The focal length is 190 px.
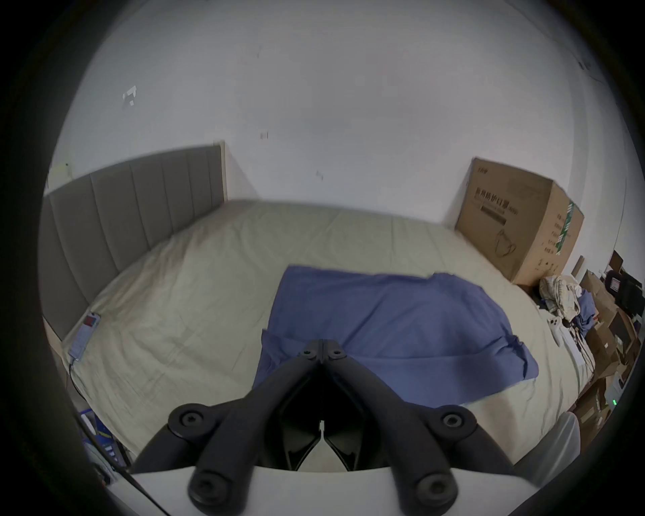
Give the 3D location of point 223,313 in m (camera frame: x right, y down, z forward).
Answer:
(-0.211, 0.118, 0.363)

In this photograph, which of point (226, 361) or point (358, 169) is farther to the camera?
point (358, 169)

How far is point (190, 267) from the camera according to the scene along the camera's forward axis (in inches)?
18.76

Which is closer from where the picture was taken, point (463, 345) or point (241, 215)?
point (463, 345)

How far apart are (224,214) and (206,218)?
0.302 feet

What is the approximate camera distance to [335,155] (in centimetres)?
96.3

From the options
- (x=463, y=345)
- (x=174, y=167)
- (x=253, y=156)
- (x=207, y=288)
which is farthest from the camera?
(x=253, y=156)

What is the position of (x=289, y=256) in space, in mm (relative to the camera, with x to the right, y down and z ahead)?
(-103, -7, 578)

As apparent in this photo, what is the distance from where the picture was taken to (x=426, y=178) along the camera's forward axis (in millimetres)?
977

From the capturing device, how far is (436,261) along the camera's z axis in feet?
2.142

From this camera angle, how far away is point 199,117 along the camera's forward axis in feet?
2.724

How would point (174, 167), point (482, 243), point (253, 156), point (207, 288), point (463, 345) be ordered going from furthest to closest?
point (253, 156) > point (482, 243) > point (174, 167) > point (207, 288) > point (463, 345)

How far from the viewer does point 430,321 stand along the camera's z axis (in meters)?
0.396

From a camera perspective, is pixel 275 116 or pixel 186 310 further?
pixel 275 116

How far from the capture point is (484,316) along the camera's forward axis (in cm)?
40.9

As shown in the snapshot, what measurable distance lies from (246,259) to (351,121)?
892 mm

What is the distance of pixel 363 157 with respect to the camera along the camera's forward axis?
37.59 inches

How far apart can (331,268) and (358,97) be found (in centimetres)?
93.9

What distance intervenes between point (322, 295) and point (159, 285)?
44.8 cm

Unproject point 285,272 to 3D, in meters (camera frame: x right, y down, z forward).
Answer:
(-0.100, 0.039, 0.507)

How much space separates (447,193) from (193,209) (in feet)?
4.765

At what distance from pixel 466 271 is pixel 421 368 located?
51.9 cm

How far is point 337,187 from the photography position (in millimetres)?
1062
